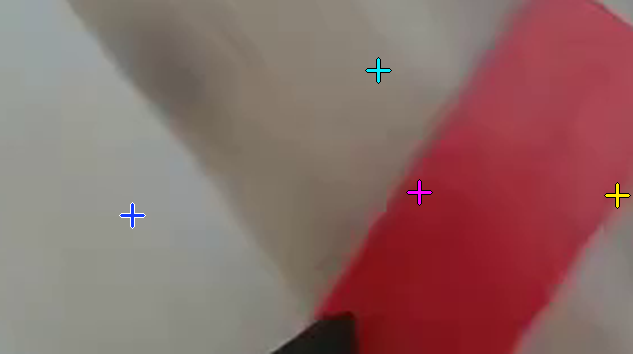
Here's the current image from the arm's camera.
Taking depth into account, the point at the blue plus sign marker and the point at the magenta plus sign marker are 4 cm apart.
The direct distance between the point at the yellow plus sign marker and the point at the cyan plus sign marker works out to 4 cm.
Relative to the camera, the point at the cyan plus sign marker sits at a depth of 11 cm.
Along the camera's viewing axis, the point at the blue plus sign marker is 11 cm out.
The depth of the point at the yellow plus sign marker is 11 cm.
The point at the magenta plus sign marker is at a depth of 11 cm.
